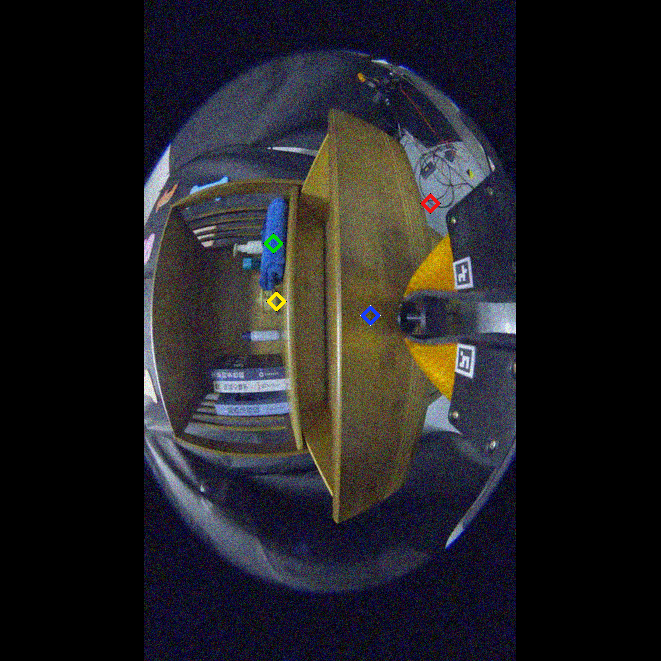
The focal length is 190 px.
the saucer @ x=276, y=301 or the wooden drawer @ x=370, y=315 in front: The wooden drawer
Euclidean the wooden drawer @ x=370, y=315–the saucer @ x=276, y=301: 43.3 cm
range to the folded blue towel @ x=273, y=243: 31.1 cm
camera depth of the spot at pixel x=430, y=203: 56.4 cm
